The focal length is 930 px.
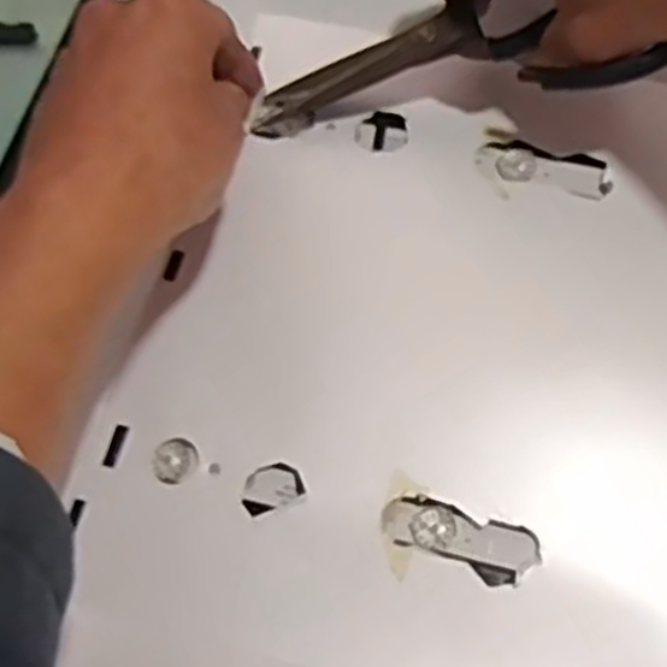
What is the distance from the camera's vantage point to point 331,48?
16.89 inches

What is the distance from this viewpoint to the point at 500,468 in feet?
1.13

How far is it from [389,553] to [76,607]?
0.11 m

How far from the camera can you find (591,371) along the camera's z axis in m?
0.35

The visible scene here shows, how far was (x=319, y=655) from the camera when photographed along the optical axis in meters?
0.32

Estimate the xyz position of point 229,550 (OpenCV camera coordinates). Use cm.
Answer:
(-3.7, 7.8, 33.8)

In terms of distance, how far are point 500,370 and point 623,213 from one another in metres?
0.09

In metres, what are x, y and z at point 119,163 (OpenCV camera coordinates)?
(-0.066, -0.053, 0.290)

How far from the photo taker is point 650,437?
34.4 cm

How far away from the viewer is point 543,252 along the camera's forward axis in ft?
1.22

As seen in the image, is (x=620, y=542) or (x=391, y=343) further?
(x=391, y=343)

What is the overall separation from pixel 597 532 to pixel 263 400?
135 millimetres

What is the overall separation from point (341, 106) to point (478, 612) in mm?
221

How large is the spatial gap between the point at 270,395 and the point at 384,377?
0.04 m

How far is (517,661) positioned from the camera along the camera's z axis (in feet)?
1.05

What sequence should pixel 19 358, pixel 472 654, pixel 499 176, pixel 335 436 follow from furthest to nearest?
pixel 499 176, pixel 335 436, pixel 472 654, pixel 19 358

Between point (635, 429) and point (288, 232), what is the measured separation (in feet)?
0.53

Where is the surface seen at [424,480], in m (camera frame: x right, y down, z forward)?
(0.034, 0.055, 0.345)

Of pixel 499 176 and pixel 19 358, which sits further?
pixel 499 176

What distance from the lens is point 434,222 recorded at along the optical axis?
15.20 inches

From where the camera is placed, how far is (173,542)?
0.34 metres

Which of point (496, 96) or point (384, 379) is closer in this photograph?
point (384, 379)

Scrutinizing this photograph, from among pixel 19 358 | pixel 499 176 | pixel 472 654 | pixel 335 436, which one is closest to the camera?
pixel 19 358
